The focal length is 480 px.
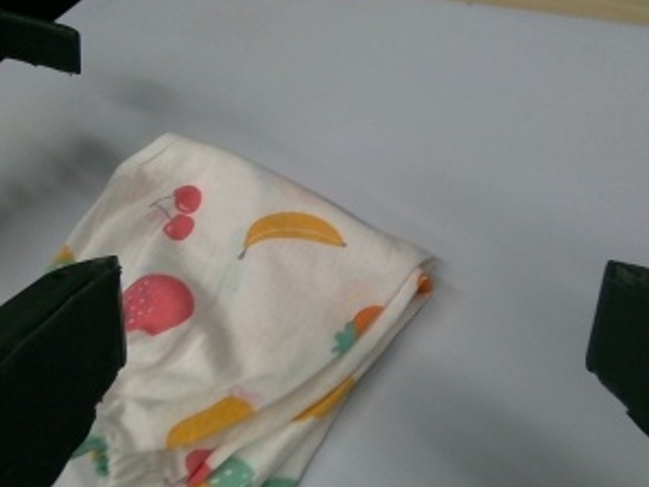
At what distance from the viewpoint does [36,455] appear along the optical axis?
63mm

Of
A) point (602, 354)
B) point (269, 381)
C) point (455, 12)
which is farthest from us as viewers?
point (455, 12)

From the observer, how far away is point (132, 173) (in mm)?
231

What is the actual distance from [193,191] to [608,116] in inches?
7.52

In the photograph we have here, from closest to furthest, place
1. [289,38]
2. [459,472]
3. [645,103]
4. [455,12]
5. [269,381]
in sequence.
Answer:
[459,472] < [269,381] < [645,103] < [455,12] < [289,38]

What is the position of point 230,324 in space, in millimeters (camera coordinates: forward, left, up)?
(190, 38, -32)

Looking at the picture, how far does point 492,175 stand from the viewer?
21.0cm

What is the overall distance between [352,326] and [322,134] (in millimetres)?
121

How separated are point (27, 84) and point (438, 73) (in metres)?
0.359

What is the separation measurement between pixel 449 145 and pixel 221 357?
0.141 meters

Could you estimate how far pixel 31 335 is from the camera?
0.203 ft

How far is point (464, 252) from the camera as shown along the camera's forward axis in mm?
192

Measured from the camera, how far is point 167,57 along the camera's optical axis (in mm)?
358

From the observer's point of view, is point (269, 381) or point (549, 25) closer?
point (269, 381)

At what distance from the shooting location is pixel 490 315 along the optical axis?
6.87 inches

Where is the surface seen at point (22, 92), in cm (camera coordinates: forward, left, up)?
(39.8, 26.2, 13.1)

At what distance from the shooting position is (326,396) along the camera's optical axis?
168 mm

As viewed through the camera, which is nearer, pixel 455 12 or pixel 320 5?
pixel 455 12

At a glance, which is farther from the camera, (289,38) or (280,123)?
(289,38)

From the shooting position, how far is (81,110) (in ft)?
1.149

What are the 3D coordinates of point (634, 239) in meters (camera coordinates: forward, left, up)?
(0.175, -0.112, 0.002)

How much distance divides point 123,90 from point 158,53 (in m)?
0.044

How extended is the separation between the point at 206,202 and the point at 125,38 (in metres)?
0.261
